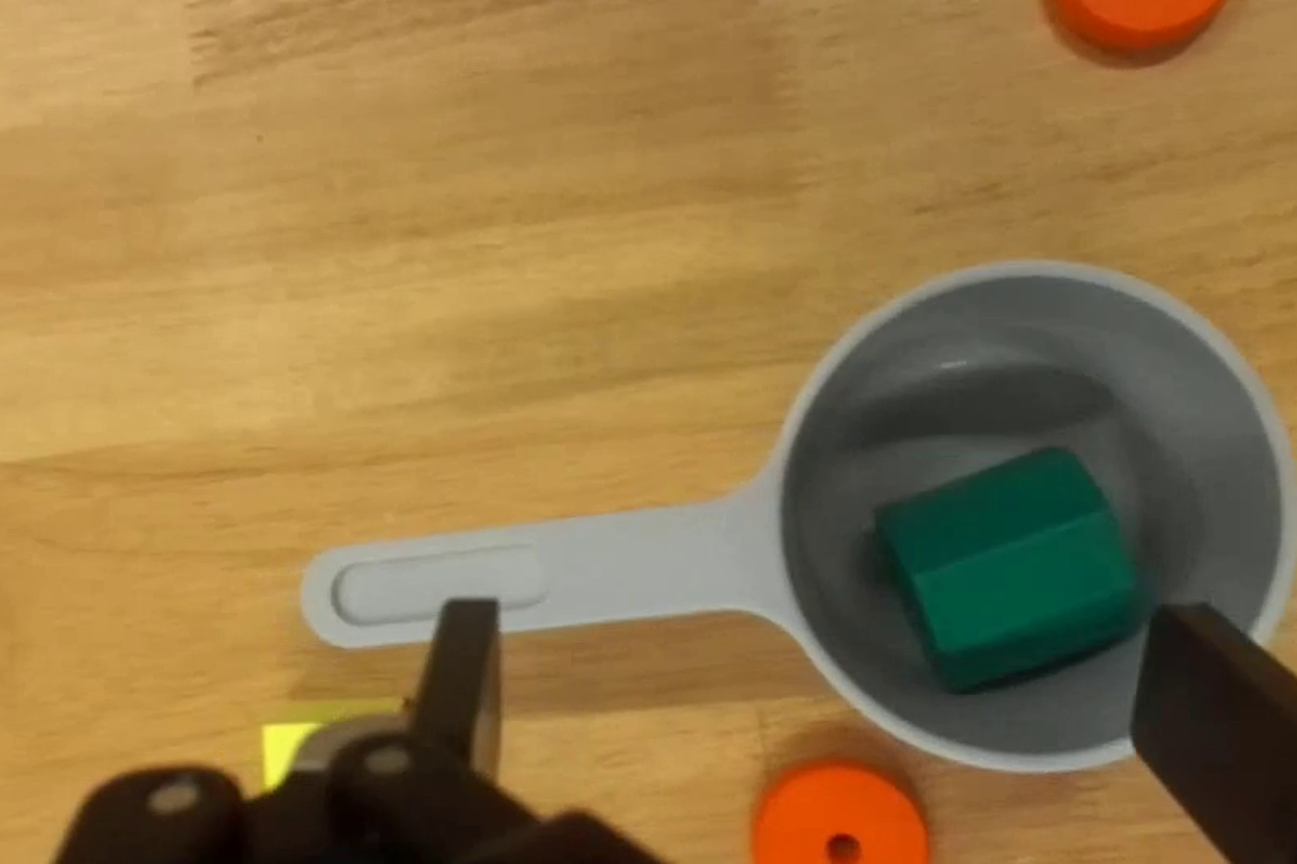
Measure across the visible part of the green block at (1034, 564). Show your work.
Real size ~ 4.1 cm
Edges: (910, 611), (1123, 531)
Apparent size = sqrt((1123 - 910)**2 + (611 - 531)**2) = 228 px
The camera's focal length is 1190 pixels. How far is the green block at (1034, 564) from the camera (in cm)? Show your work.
Depth = focal length * real size / apparent size = 1190 * 4.1 / 228 = 21.4 cm
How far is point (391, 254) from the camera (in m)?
0.27
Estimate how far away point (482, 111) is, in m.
0.27
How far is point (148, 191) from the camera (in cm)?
27.6
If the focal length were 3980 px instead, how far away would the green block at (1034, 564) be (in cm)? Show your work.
Depth = focal length * real size / apparent size = 3980 * 4.1 / 228 = 71.6 cm
